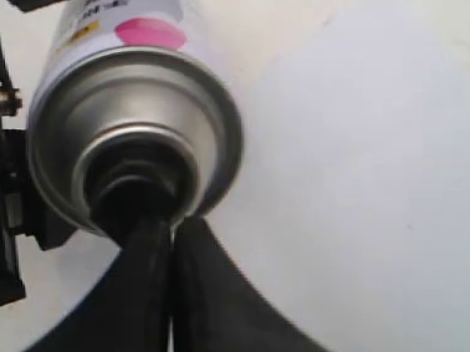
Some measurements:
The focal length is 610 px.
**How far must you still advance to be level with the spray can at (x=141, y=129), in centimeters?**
2.8

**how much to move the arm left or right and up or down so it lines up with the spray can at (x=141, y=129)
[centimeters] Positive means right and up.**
[-0.6, +2.4]

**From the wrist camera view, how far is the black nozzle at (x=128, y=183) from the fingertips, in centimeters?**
2.6

